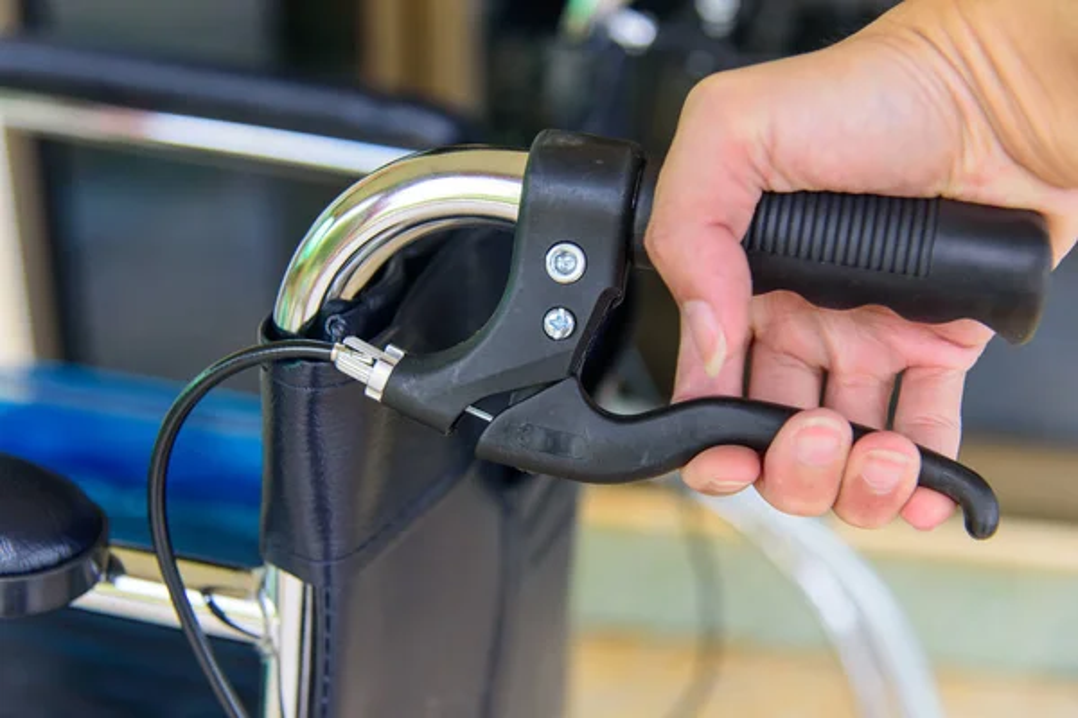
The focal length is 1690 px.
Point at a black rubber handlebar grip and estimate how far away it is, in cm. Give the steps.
Position in the image: (895, 257)
Edges: (636, 221), (1050, 275)
Size in the image = √((1050 - 636)² + (275 - 221)²) = 418 px
Physical size ≈ 11.9 cm
Depth = focal length · physical size / size in the image = 1690 · 11.9 / 418 = 48.1 cm
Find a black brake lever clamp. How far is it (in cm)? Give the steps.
Position in the image: (539, 282)
Edges: (442, 429), (633, 146)
Size in the image = √((633 - 442)² + (429 - 146)²) = 341 px
Physical size ≈ 9.7 cm
Depth = focal length · physical size / size in the image = 1690 · 9.7 / 341 = 48.1 cm
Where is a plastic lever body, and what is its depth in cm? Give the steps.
Position in the image: (674, 444)
Edges: (491, 422), (987, 483)
Size in the image = √((987 - 491)² + (483 - 422)²) = 500 px
Physical size ≈ 14.4 cm
Depth = focal length · physical size / size in the image = 1690 · 14.4 / 500 = 48.7 cm
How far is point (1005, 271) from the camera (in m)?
0.468
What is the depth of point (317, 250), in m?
0.486
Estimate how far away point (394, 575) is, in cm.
52.8
